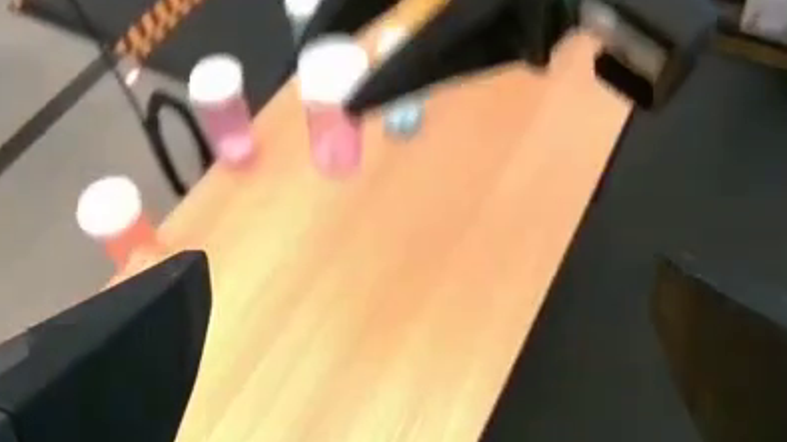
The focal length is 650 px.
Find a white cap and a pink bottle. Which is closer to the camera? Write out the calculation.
White cap: at (332, 59), depth ≈ 23.1 cm
Pink bottle: at (216, 83), depth ≈ 32.7 cm
Comparison: 23.1 < 32.7
Answer: white cap
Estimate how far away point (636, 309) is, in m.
0.47
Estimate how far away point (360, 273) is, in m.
0.33
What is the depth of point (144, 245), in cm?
30.9
